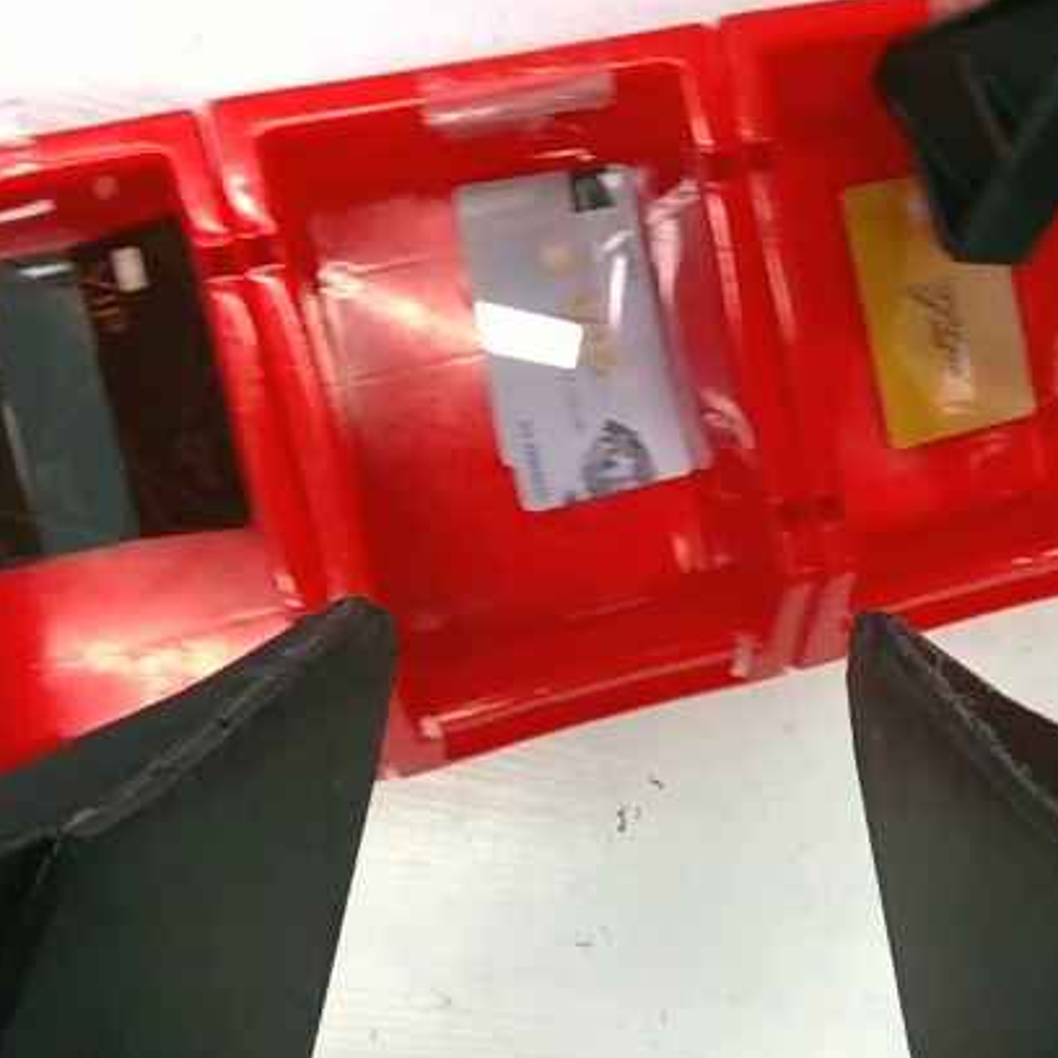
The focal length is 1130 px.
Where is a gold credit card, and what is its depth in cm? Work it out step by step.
Location: (952, 374)
Edge pixels: (867, 320), (1012, 292)
Apparent size = √((1012 - 867)² + (320 - 292)²) = 148 px
Physical size ≈ 4.8 cm
Distance = focal length × physical size / apparent size = 1130 × 4.8 / 148 = 36.6 cm
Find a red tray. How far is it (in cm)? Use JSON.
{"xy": [600, 608], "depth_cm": 34.7}
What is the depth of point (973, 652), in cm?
38.9
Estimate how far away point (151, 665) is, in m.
0.326
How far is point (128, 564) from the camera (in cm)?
31.8
